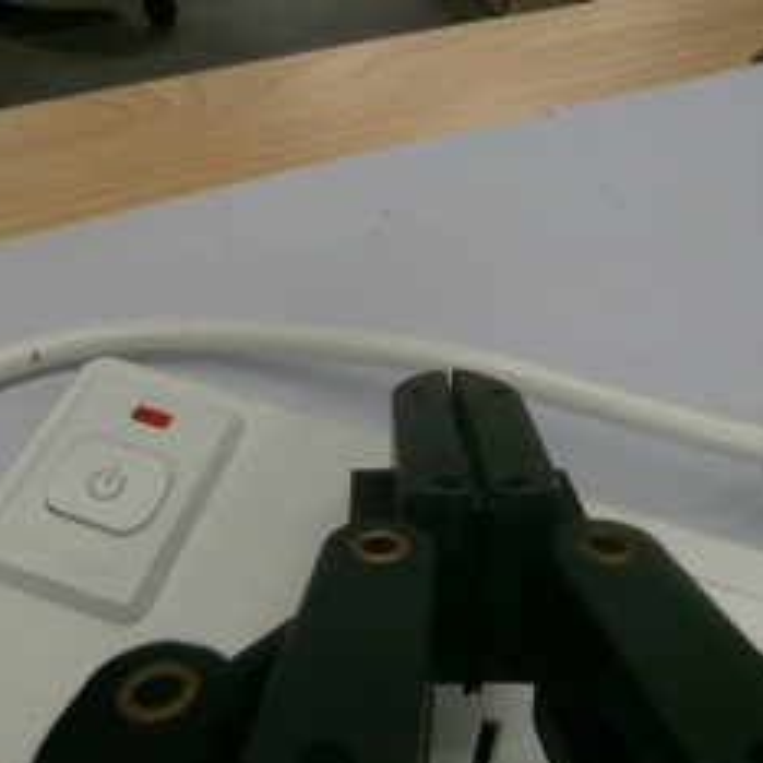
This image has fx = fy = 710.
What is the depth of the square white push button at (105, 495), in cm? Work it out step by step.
True size ≈ 1.3 cm
Edge pixels: (95, 524), (123, 447)
Size in the image = √((123 - 95)² + (524 - 447)²) = 82 px
Depth = focal length · true size / size in the image = 710 · 1.3 / 82 = 11.3 cm
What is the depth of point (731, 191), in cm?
20.6
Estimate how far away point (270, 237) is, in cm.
18.6
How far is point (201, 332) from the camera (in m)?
0.153
